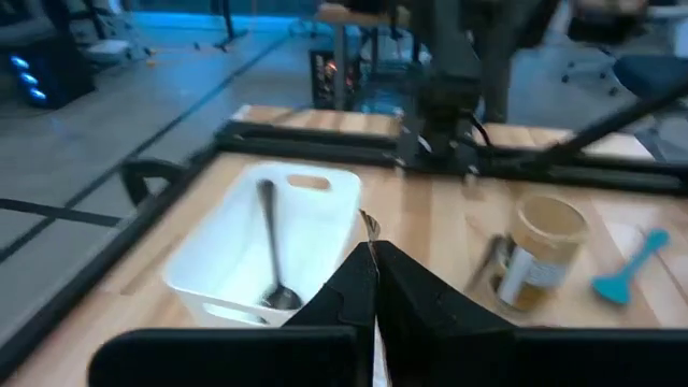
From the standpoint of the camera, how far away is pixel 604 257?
403 millimetres

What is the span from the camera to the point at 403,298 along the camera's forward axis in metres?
0.07

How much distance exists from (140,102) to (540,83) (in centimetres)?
343.0

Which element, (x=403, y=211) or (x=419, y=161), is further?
(x=419, y=161)

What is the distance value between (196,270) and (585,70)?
157.04 inches

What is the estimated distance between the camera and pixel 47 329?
332 mm

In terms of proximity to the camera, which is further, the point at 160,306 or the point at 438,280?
the point at 160,306

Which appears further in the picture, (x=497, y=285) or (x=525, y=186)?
(x=525, y=186)

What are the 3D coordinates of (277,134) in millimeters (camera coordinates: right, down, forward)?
(-122, -110, 623)

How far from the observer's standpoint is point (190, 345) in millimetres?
35

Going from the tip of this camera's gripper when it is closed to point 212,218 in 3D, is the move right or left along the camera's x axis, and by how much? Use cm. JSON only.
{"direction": "left", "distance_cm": 14.4}

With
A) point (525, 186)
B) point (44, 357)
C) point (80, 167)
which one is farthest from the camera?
point (80, 167)

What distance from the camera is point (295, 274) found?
0.39 meters

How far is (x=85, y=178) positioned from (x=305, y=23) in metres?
3.36

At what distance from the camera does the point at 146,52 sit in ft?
12.90

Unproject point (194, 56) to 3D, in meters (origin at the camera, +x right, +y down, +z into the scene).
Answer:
(-1.704, -1.572, 3.874)

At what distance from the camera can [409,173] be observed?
1.797 feet

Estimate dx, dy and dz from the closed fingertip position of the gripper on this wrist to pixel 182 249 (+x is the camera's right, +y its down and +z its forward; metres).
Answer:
(-0.156, 0.028, 0.200)

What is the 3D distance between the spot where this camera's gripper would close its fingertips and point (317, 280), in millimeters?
286

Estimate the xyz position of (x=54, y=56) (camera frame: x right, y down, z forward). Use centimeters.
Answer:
(-233.3, -112.2, 275.4)

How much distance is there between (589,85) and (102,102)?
4172 mm

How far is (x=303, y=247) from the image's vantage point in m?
0.42

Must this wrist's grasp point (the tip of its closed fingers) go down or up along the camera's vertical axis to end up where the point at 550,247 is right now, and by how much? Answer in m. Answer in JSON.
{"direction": "down", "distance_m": 0.023}

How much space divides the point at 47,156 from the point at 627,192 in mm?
2954

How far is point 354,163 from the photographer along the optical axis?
57.0cm

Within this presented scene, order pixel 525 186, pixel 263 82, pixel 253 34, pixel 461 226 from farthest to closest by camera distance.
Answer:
pixel 253 34, pixel 263 82, pixel 525 186, pixel 461 226
